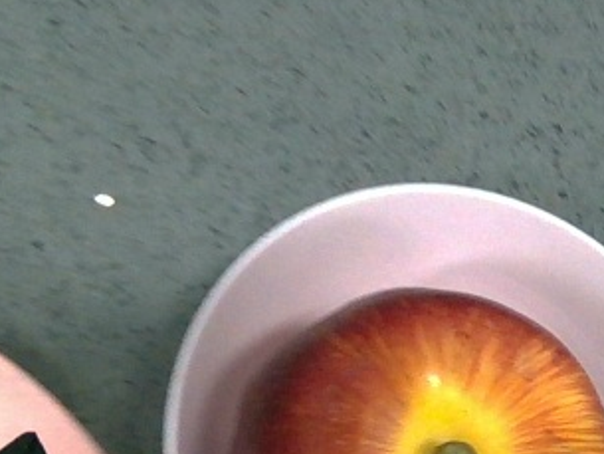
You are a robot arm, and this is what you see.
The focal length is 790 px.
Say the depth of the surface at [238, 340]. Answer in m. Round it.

About 0.17m

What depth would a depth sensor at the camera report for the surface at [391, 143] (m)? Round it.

About 0.25m

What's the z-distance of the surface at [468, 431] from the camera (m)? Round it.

About 0.14m

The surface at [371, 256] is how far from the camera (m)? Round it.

About 0.20m

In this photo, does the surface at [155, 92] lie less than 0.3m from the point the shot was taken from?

Yes

